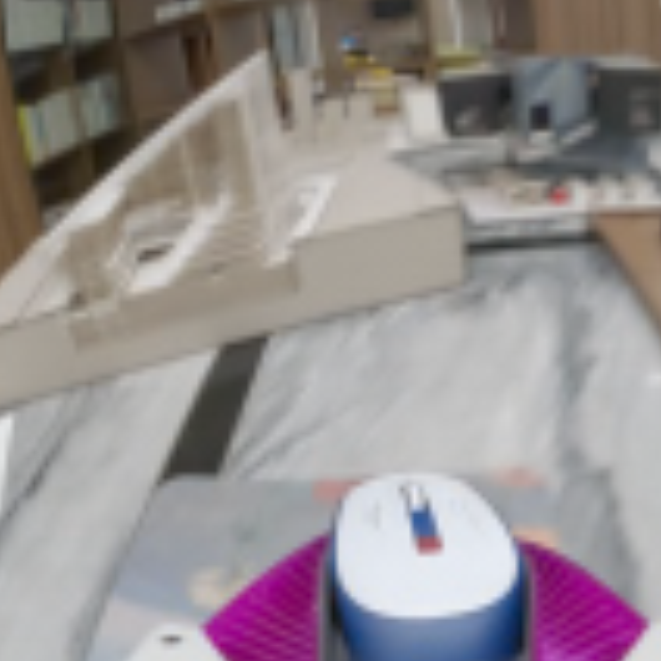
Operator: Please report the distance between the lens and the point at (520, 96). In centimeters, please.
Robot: I'd estimate 65.9 cm.
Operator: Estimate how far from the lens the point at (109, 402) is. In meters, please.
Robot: 0.471 m, roughly.
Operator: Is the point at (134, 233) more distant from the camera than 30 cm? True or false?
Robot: true
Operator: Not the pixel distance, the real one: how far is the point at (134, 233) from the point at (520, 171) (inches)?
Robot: Roughly 20.4 in in a straight line.
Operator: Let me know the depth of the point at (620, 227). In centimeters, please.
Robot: The point at (620, 227) sits about 57.2 cm away.
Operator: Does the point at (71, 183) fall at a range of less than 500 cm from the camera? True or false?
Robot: true
